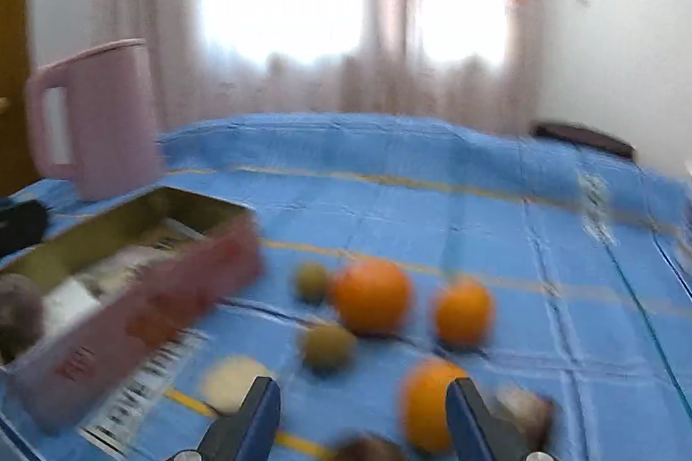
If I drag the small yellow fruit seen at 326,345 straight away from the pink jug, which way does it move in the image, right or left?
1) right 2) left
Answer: 1
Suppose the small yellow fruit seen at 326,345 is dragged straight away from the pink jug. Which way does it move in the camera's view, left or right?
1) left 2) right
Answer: 2
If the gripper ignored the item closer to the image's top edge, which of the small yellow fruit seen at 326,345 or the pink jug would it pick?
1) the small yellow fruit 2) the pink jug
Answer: 1
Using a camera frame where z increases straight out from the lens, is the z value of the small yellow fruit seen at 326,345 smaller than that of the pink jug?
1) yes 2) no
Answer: 1
